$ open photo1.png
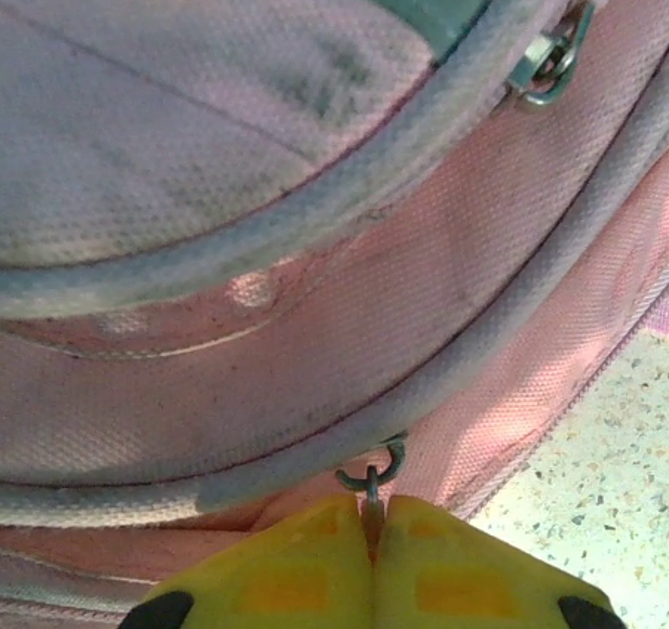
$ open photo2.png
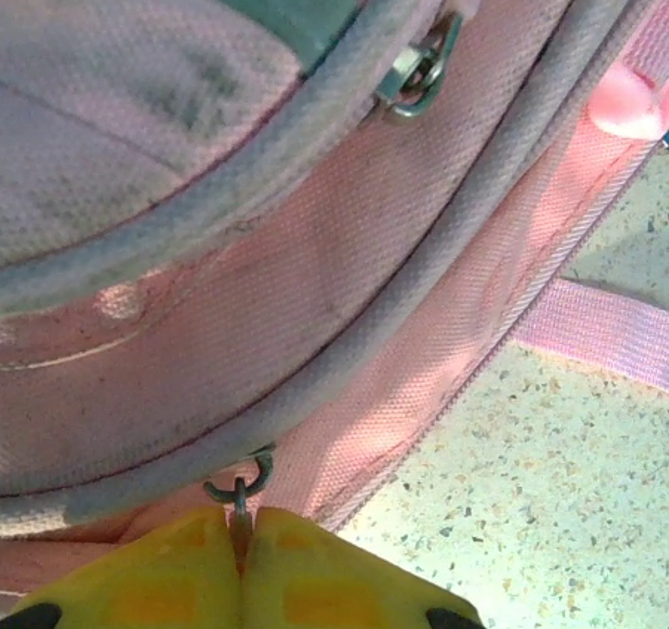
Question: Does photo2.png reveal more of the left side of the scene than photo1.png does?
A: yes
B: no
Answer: B

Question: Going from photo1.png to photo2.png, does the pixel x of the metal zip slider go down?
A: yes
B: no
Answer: A

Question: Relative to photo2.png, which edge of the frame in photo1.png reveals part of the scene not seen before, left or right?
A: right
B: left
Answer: B

